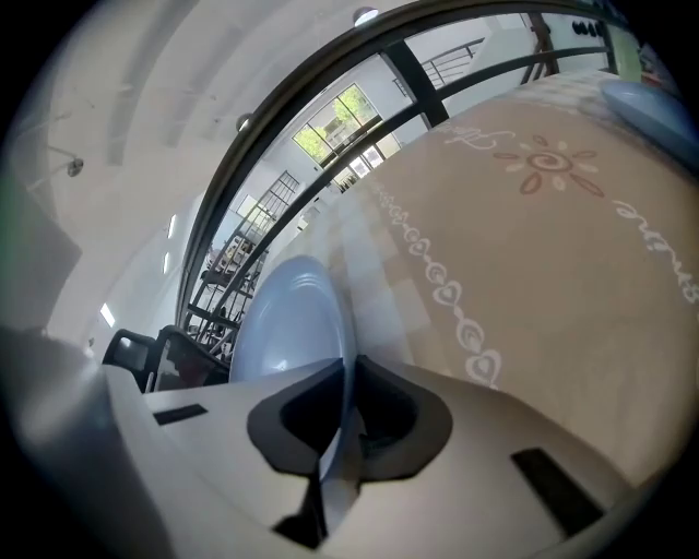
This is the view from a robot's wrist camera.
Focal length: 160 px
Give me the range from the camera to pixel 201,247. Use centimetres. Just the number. 48.0
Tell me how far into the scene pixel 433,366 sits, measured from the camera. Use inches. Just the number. 3.6
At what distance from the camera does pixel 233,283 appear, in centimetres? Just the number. 66.6
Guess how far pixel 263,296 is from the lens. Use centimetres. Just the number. 21.7
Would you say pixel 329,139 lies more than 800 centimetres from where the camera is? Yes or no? No.
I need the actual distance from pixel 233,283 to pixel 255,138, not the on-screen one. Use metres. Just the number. 0.608
